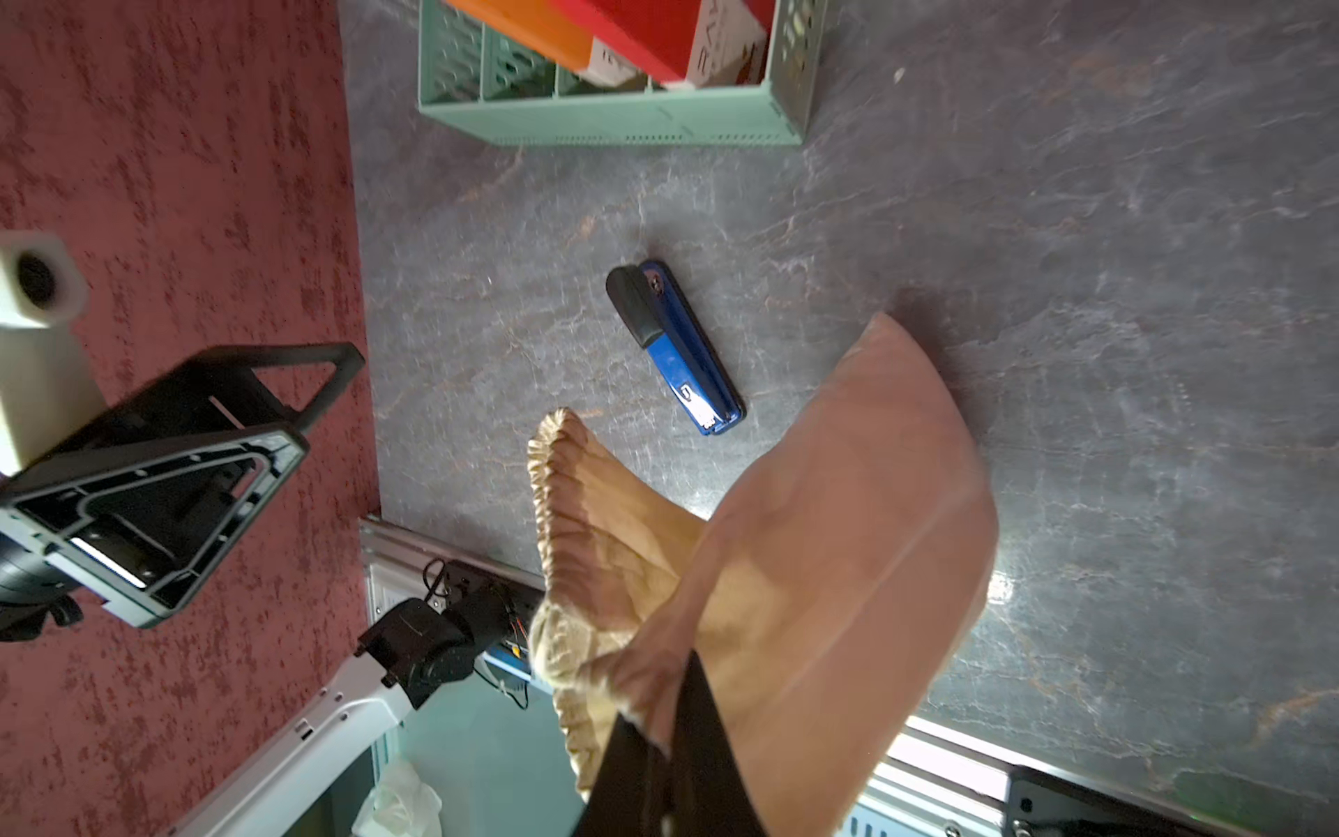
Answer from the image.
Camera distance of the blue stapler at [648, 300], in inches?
About 14.6 in.
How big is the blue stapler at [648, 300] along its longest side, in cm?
About 14.4 cm.
